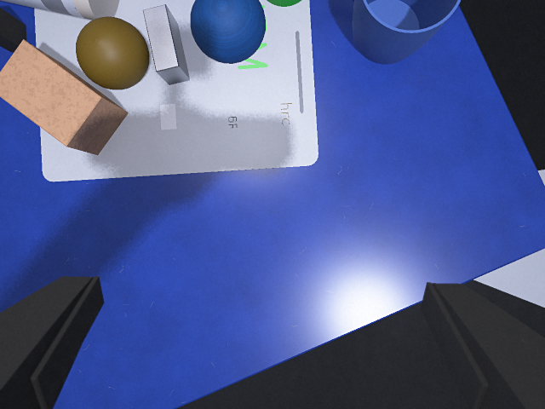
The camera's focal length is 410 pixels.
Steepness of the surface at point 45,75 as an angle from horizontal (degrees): 0
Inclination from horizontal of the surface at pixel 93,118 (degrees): 90
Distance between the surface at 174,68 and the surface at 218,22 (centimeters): 6
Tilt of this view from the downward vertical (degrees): 3
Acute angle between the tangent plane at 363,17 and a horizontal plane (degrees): 89
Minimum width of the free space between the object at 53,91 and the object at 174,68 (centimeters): 5
